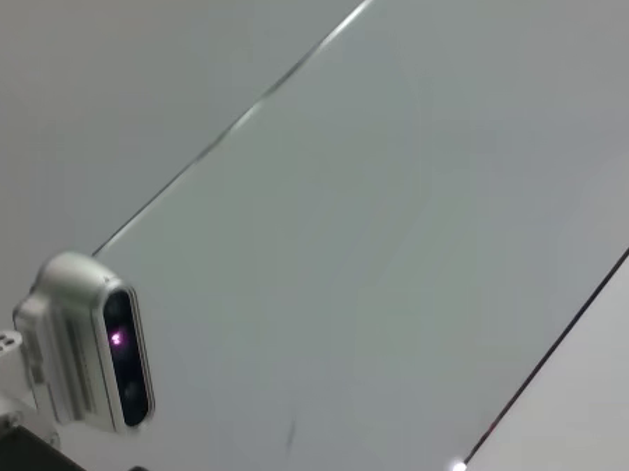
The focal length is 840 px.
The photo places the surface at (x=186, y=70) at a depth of 28.0 inches.
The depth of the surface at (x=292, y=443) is 29.0 inches.
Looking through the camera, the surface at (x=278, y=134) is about 29.4 inches away.
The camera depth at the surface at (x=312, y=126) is 30.0 inches.
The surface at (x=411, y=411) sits 31.1 inches from the camera.
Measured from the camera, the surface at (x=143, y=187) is 27.1 inches away.
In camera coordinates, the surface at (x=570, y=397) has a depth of 31.6 inches.
